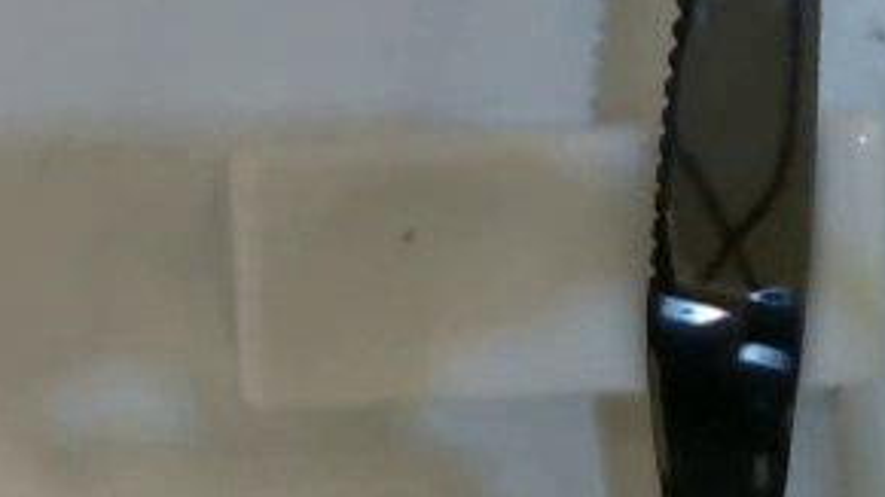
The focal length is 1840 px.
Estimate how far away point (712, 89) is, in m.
0.209
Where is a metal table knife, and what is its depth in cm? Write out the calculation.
Pixel: (743, 89)
Edges: (647, 310), (805, 322)
Span in the image = sqrt((805 - 647)^2 + (322 - 310)^2) = 158 px
Actual span ≈ 1.7 cm
Depth = focal length * actual span / span in the image = 1840 * 1.7 / 158 = 19.8 cm
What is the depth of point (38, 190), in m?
0.234
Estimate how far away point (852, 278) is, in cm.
21.0
